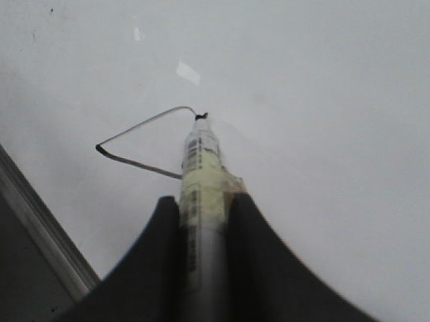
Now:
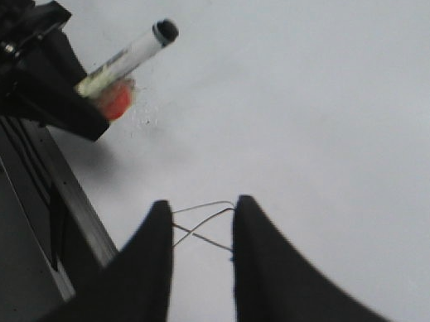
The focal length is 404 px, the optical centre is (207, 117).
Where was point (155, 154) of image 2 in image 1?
[70, 56]
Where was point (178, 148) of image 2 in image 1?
[100, 39]
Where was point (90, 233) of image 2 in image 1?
[6, 187]
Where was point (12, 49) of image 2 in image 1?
out of view
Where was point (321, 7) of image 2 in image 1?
out of view
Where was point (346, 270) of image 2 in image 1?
[389, 175]
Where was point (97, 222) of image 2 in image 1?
[13, 169]
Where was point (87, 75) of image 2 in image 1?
out of view
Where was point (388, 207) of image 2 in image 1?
out of view
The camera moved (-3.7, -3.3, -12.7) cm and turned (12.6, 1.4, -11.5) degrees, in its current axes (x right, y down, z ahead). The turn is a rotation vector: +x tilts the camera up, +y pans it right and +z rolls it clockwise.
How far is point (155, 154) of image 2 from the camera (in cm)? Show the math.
In image 1: (70, 56)
Lens distortion: small
Corrected for the turn = (70, 56) rotated by (-12.6, -1.4, 11.5) degrees = (67, 118)
Shift in x = 67 − 155 = -88 px
Pixels from centre = 67 − 207 = -140 px
Depth = (focal length × move right − pixels from centre × move ahead) ÷ shift = (404 × (-3.7) − (-140) × (-12.7)) ÷ (-88) = (-1494.8 − 1778) ÷ (-88) = -3272.8 ÷ (-88) = 37.2 cm
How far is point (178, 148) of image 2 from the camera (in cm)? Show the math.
In image 1: (100, 39)
Lens distortion: small
Corrected for the turn = (100, 39) rotated by (-12.6, -1.4, 11.5) degrees = (101, 108)
Shift in x = 101 − 178 = -77 px
Pixels from centre = 101 − 207 = -106 px
Depth = (focal length × move right − pixels from centre × move ahead) ÷ shift = (404 × (-3.7) − (-106) × (-12.7)) ÷ (-77) = (-1494.8 − 1346.2) ÷ (-77) = -2841 ÷ (-77) = 36.9 cm
